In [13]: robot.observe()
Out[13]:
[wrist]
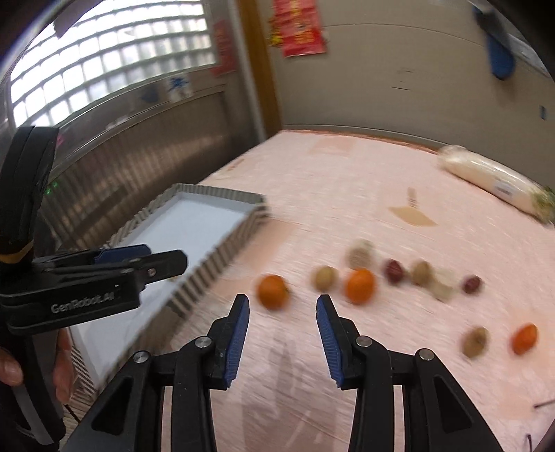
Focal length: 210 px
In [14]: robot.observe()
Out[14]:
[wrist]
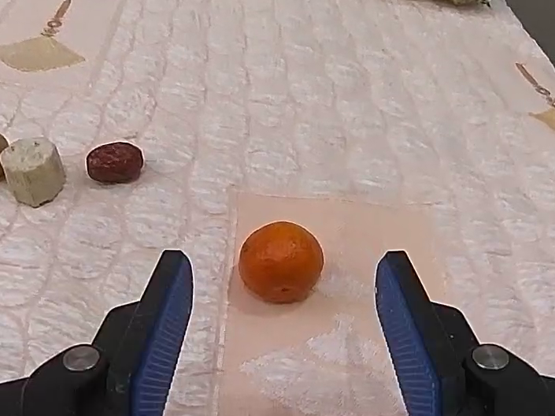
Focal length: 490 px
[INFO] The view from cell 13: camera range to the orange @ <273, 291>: 0.184 meters
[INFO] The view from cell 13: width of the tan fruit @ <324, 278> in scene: 0.022 meters
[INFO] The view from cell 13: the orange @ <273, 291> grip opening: 0.031 meters
